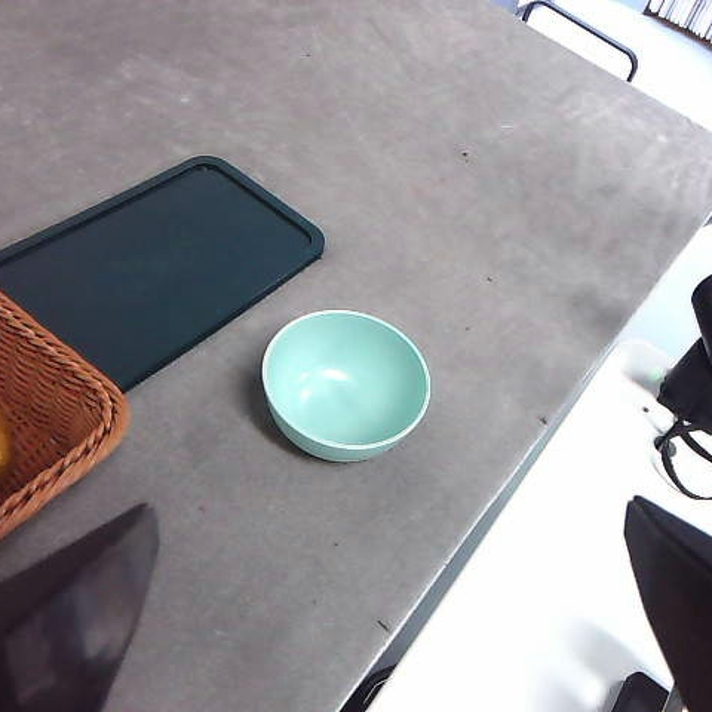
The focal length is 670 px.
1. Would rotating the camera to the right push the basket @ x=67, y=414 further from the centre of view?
Yes
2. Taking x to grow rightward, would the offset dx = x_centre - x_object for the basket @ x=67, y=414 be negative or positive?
Positive
